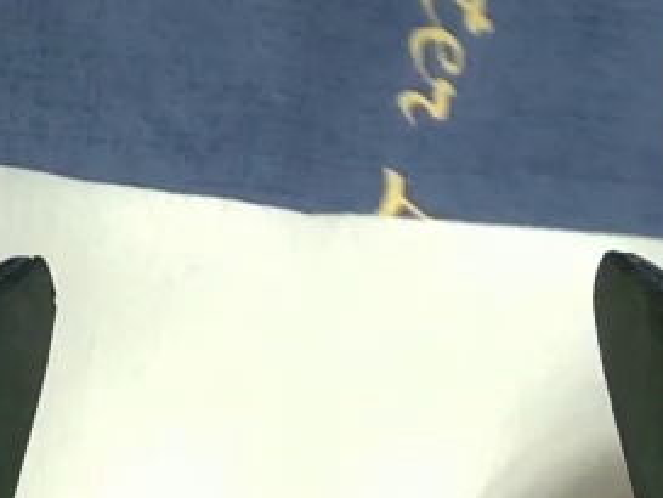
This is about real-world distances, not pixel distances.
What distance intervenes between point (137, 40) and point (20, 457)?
114mm

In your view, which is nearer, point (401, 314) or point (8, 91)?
point (8, 91)

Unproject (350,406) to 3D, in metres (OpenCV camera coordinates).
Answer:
(0.006, 0.045, 0.281)

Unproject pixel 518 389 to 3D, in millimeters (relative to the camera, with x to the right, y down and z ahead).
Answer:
(54, 41, 283)

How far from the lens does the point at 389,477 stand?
29.6 cm

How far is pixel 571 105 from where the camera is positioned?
0.24 metres

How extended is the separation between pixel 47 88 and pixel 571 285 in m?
0.15

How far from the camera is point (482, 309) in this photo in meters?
0.27

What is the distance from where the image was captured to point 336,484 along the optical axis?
29.6 cm

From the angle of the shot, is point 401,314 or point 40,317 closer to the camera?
point 40,317

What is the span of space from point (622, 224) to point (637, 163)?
0.02 m

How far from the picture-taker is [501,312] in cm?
26.9

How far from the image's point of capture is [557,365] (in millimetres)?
280

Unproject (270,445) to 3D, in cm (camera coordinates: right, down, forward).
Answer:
(-1.8, 5.7, 28.6)

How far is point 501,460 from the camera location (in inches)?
11.64

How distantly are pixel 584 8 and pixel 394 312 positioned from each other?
0.10 metres

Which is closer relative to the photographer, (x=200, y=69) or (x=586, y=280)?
(x=200, y=69)

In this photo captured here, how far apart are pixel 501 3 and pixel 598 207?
0.06 meters

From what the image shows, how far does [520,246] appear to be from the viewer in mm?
259

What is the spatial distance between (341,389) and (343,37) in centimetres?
10.6

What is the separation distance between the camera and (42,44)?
217mm

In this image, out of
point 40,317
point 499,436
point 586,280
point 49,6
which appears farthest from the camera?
point 499,436

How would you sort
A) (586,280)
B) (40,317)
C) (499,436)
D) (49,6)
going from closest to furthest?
(40,317), (49,6), (586,280), (499,436)
